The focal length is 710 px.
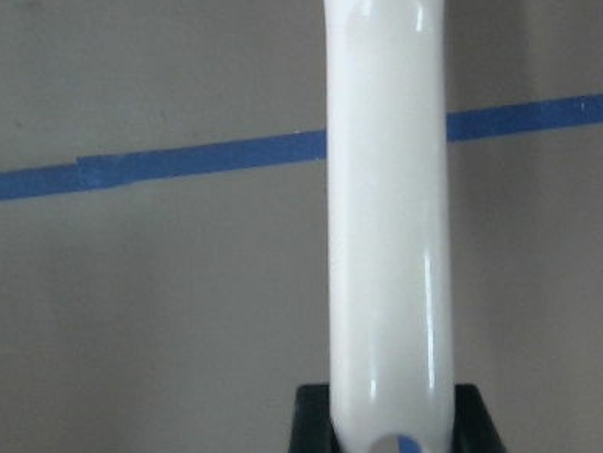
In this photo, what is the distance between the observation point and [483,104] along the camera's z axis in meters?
0.23

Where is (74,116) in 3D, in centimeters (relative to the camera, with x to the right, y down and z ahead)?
(-7.6, -3.7, 24.3)

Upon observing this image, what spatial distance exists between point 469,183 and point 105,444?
161 mm

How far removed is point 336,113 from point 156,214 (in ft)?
0.40

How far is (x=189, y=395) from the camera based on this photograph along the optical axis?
26.5 cm

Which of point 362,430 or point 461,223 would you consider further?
point 461,223

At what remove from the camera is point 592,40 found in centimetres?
22.9

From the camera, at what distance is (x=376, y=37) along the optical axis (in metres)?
0.14

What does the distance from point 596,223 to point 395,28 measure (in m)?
0.14

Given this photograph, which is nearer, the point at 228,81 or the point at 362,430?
the point at 362,430

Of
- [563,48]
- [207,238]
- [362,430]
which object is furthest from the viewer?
[207,238]

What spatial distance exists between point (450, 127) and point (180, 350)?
0.405 ft

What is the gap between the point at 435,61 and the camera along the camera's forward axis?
0.14 meters

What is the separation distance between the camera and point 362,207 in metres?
0.14

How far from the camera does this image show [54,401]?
0.27 metres

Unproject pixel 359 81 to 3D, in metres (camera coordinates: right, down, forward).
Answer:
(0.012, -0.029, 0.142)

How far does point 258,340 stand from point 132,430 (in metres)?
0.06

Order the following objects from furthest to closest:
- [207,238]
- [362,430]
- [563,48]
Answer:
[207,238] → [563,48] → [362,430]

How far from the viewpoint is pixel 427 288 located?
13.9 centimetres

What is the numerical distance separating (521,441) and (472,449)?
0.475 ft

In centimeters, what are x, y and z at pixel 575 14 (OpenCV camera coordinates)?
(9.1, -7.0, 22.7)

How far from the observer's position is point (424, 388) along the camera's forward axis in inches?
5.46

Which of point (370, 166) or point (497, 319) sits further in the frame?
point (497, 319)
